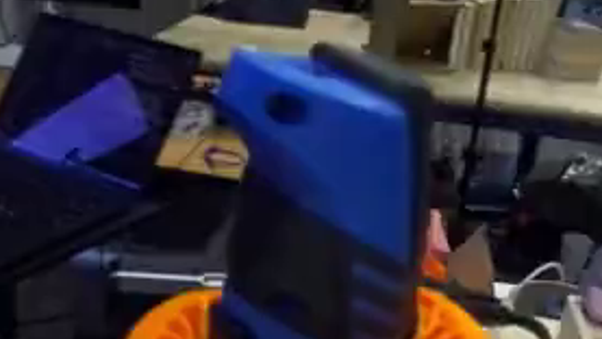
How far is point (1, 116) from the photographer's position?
1109 millimetres

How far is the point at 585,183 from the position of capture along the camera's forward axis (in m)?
2.736

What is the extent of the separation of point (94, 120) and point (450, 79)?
149.5 cm

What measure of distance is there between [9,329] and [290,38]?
4.607ft

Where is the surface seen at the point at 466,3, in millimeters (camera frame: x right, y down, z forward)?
(477, -478, 2351)

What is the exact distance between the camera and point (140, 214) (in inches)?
36.82

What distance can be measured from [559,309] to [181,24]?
153.4 centimetres

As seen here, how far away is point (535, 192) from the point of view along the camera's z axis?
2.709m

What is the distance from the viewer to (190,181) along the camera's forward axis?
1313 millimetres

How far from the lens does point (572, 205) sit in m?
2.654

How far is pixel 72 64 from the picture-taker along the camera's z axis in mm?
1095

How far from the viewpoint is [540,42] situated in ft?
8.085

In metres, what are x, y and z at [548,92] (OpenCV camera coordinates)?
(0.717, -0.221, 2.331)

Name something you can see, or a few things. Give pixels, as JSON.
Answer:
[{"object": "barrel", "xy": [324, 274]}]

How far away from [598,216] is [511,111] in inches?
24.40
